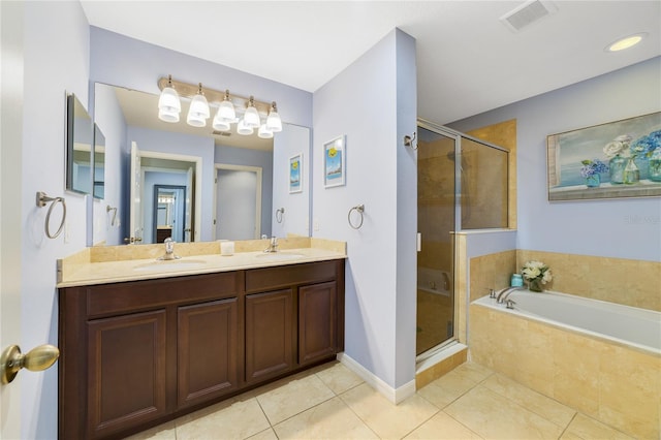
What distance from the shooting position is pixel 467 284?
7.69 feet

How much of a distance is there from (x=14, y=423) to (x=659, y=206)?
3587 millimetres

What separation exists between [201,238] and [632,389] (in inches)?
117

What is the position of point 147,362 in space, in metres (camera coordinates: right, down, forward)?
(-0.99, 0.76, 1.42)

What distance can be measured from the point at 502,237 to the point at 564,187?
0.71 metres

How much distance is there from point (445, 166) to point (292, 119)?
4.86 feet

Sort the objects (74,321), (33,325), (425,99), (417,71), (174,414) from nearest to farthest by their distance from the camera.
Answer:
(33,325), (74,321), (174,414), (417,71), (425,99)

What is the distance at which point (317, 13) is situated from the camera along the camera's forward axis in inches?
63.2

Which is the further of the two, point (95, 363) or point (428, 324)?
point (428, 324)

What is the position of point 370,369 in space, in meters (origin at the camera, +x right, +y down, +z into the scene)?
(0.29, 1.09, 1.92)

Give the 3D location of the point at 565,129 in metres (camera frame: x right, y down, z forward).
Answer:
(2.27, -0.87, 2.54)

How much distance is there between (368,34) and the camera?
1.79 m

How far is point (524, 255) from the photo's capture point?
2867 mm

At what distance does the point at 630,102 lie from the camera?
218 centimetres

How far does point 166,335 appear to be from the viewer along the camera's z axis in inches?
57.7

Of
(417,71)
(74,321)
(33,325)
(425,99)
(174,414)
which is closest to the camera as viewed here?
(33,325)

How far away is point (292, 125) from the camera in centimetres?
248

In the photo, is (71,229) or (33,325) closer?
(33,325)

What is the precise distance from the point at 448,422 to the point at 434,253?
1190mm

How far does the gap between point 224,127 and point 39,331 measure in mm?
1667

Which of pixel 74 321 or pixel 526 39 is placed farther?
pixel 526 39

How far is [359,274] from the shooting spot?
6.66 feet

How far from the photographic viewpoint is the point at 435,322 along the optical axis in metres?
2.28
